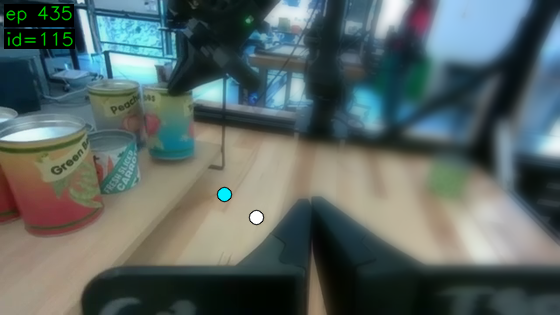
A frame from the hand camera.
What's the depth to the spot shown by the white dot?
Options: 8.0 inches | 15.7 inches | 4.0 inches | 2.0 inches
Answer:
15.7 inches
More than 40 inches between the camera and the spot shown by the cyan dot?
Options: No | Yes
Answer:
No
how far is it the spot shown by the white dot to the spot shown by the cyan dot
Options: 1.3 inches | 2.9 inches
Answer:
2.9 inches
